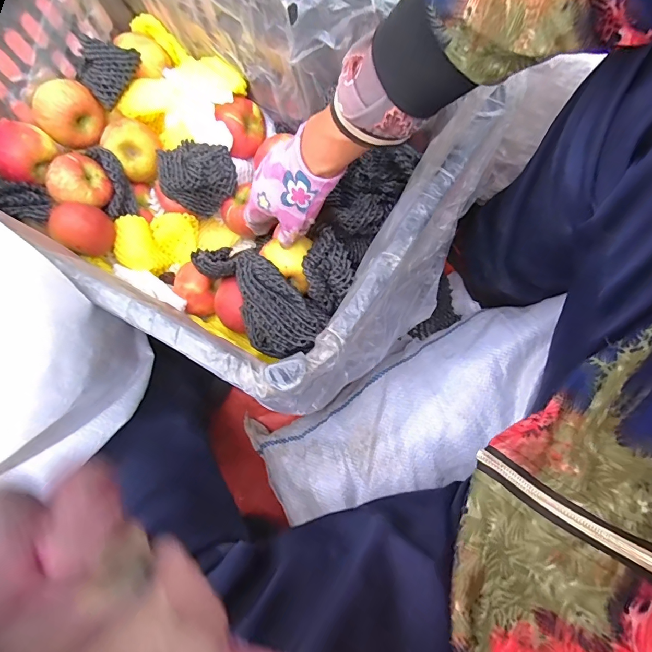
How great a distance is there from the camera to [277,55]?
457 millimetres

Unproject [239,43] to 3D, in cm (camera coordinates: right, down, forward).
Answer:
(-9.9, -32.3, 47.5)

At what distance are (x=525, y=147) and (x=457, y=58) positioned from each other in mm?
225

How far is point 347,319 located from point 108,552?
0.202 metres

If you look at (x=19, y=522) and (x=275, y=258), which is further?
(x=275, y=258)

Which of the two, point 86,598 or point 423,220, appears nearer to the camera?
point 86,598

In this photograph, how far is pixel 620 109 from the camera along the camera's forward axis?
0.708 ft

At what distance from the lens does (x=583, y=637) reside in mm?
171

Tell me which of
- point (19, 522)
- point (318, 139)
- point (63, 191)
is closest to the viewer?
point (19, 522)

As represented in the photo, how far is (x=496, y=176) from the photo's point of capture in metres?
0.461

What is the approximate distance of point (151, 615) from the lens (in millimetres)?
115

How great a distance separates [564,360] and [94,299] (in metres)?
0.363

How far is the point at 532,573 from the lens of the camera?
20.3 centimetres

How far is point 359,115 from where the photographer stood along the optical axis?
284 mm

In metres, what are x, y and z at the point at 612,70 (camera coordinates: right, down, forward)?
(0.151, -0.135, 0.219)

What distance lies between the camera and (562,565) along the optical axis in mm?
200

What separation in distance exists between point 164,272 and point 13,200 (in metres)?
0.176

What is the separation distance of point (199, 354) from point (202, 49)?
453 mm

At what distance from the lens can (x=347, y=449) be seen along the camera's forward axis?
0.442 m

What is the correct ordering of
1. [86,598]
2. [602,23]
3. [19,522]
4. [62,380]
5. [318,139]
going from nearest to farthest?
[19,522] → [86,598] → [602,23] → [62,380] → [318,139]

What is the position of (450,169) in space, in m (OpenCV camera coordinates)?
(0.094, -0.118, 0.315)

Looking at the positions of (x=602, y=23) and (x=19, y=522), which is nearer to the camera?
(x=19, y=522)

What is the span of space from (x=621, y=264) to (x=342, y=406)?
0.308 metres
